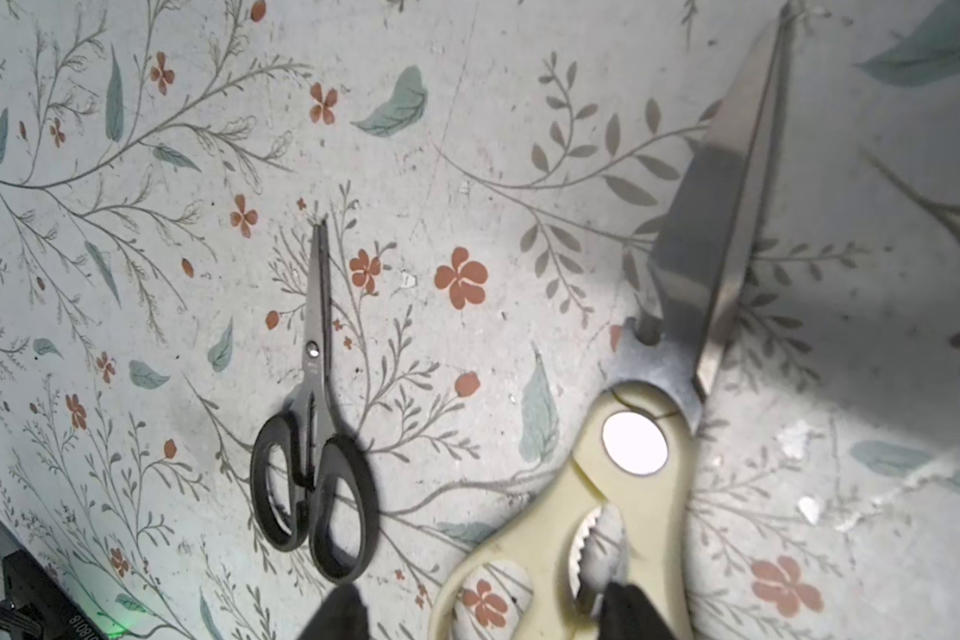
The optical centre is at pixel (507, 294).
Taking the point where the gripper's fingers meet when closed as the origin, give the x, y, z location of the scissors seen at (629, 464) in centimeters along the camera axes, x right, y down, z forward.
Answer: [3.2, -1.1, 4.0]
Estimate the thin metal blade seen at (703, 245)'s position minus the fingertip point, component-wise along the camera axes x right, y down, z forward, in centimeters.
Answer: [4.5, -5.8, 2.8]
